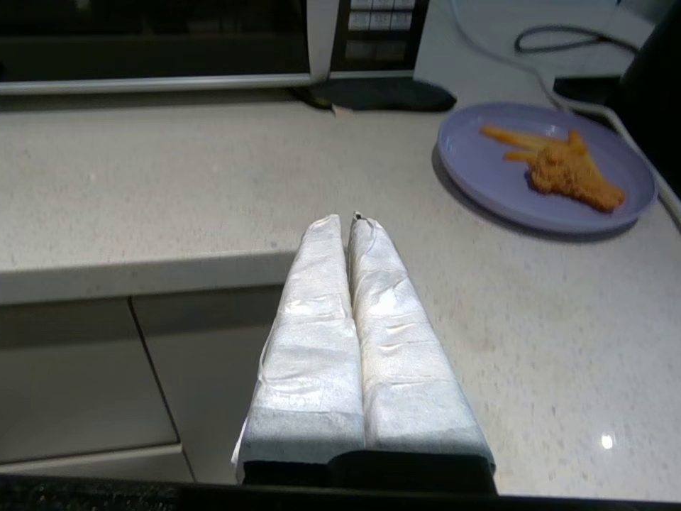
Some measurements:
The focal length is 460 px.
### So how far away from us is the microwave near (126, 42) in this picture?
Looking through the camera, the microwave near (126, 42) is about 42.5 cm away.

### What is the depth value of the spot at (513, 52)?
The distance between the lens and the spot at (513, 52) is 69.7 cm.

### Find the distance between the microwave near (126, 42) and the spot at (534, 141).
The real-world distance between the microwave near (126, 42) and the spot at (534, 141) is approximately 43.2 cm.

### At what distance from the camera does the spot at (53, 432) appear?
In camera coordinates, the spot at (53, 432) has a depth of 47.5 cm.

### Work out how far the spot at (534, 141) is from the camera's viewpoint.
The distance between the lens and the spot at (534, 141) is 51.2 cm.

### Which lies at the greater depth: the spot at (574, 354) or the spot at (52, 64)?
Between the spot at (574, 354) and the spot at (52, 64), the more distant from the lens is the spot at (52, 64).

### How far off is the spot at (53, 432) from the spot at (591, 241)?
The spot at (591, 241) and the spot at (53, 432) are 57.3 cm apart.

